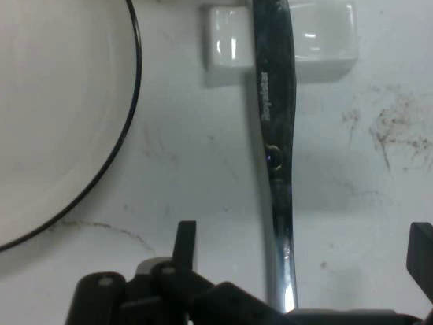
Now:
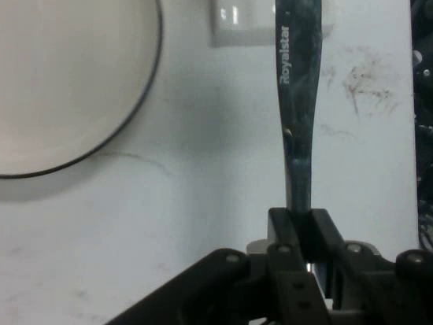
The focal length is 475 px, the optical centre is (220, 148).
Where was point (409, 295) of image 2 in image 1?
on the gripper
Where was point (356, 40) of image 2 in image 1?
[384, 77]
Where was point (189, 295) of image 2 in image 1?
on the gripper
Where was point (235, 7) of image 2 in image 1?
[233, 39]
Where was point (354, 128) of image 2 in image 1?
[386, 187]
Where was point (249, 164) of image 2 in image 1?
[253, 234]
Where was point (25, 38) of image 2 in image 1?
out of view
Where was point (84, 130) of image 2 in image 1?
[42, 193]
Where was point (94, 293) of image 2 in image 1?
out of view
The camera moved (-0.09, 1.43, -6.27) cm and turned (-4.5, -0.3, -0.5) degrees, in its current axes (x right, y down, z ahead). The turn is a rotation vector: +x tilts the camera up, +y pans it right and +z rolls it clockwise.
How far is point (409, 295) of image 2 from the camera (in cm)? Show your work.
In image 1: it moves with the camera, so can't triangulate
Depth by eye: about 10.7 cm
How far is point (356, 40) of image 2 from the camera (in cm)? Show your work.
In image 1: (384, 77)
Lens distortion: small
Without the rotation = (384, 77) rotated by (4.5, 0.3, 0.5) degrees = (390, 40)
Shift in x = 390 - 356 = 34 px
Pixels from centre = 390 - 220 = 170 px
Depth = (focal length * move right - pixels from centre * move ahead) / shift = (475 * (-0.09) - 170 * (-6.27)) / 34 = (-42.75 - (-1065.9)) / 34 = 1023.15 / 34 = 30.1 cm
